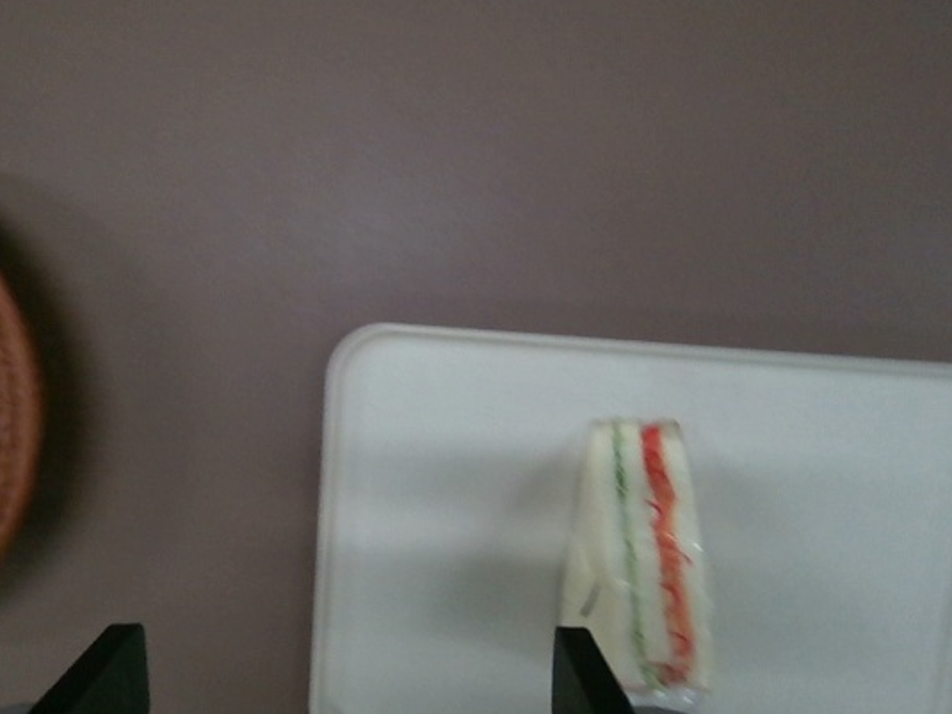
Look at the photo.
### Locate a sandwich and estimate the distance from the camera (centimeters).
(x=643, y=574), 35.8cm

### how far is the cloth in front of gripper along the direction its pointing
This photo doesn't show any cloth.

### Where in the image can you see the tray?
(x=438, y=513)

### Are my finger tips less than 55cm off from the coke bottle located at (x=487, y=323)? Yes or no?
I can't spot any coke bottle.

